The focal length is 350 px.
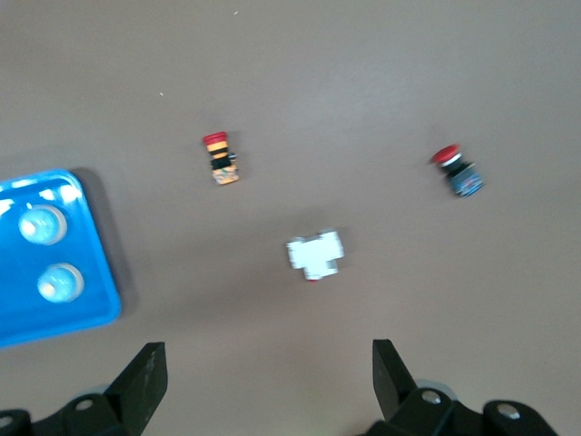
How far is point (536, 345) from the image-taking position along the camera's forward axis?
1.960 ft

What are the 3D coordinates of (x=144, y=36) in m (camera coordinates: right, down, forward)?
(-0.225, -0.278, 0.529)

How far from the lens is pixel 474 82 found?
526 mm

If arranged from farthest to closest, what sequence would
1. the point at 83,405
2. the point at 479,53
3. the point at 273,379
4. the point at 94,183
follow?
1. the point at 273,379
2. the point at 94,183
3. the point at 479,53
4. the point at 83,405

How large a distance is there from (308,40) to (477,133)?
0.296 metres

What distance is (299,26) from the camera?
52.1cm

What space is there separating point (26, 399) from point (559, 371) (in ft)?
3.141

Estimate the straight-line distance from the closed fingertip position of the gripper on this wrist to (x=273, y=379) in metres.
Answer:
0.512

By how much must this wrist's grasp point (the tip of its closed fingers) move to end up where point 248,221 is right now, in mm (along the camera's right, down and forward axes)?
(-62, -57, 412)

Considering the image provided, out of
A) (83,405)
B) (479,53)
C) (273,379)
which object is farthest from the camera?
(273,379)

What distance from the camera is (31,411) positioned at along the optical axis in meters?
0.647

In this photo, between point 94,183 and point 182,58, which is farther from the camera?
point 94,183

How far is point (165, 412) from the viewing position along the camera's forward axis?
0.641 meters

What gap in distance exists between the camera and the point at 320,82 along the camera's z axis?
53.4 centimetres

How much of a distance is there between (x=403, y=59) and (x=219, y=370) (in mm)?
597

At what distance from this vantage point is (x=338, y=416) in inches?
24.90

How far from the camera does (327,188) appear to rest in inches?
22.16

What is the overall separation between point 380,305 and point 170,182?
0.405 m

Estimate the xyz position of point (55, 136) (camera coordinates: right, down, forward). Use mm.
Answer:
(-381, -133, 559)

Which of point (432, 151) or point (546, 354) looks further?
point (546, 354)

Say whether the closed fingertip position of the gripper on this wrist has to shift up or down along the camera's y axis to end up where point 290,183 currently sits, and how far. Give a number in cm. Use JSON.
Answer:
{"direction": "up", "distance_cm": 11.8}

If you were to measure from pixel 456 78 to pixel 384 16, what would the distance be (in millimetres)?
142

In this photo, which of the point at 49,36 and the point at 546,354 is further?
the point at 546,354

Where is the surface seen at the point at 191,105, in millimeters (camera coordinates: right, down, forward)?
(-158, -177, 546)

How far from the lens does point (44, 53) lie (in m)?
0.537

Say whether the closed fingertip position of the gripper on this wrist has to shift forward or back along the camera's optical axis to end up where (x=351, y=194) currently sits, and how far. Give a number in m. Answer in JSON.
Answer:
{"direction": "forward", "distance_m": 0.400}

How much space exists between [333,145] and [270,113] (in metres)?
0.110
